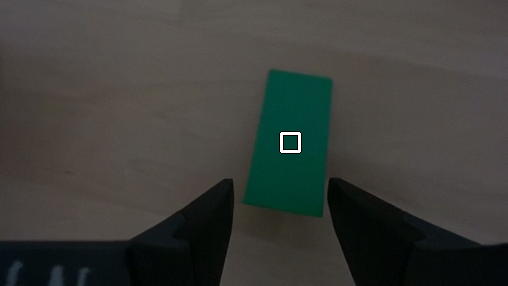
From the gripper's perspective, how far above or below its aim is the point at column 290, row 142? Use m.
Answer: Offset is 0.021 metres up.
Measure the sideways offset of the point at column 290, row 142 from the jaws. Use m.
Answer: Something like 0.004 metres to the right.
